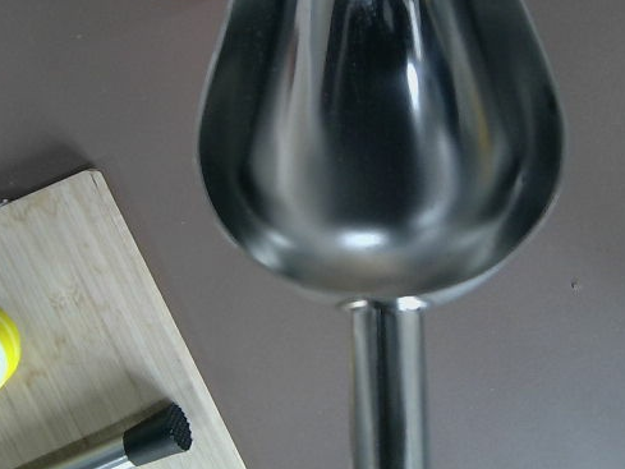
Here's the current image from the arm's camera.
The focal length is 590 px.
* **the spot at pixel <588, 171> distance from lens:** 0.41 m
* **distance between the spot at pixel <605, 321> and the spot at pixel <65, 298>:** 0.38 m
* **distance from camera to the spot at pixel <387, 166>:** 0.11 m
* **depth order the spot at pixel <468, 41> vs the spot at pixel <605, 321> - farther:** the spot at pixel <605, 321>
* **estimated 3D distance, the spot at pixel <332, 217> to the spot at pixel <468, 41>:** 0.04 m
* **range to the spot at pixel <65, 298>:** 0.40 m
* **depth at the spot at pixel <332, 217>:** 0.11 m
